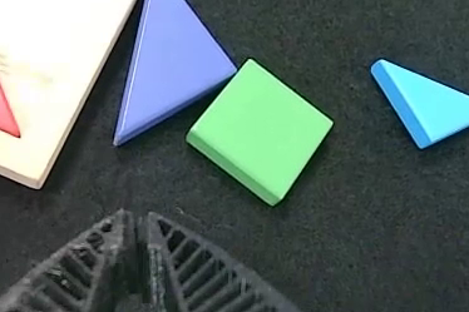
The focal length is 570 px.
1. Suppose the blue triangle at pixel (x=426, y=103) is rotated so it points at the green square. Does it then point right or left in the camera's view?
left
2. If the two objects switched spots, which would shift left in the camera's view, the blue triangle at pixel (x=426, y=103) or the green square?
the blue triangle
